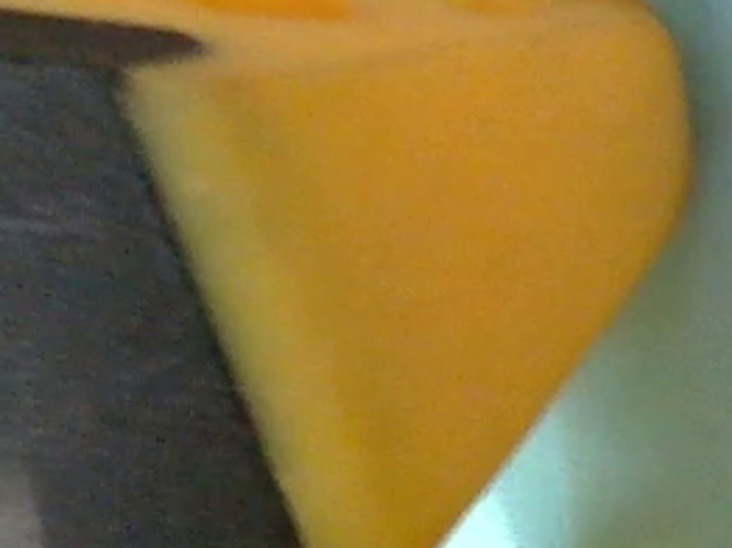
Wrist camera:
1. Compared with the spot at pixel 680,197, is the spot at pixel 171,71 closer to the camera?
yes
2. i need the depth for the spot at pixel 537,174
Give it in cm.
6.5 cm
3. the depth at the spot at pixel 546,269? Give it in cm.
6.8 cm
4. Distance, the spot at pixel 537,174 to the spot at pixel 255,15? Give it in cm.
1.9 cm
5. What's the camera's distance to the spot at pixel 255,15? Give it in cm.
6.4 cm
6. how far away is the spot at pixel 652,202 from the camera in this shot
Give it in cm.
7.4 cm
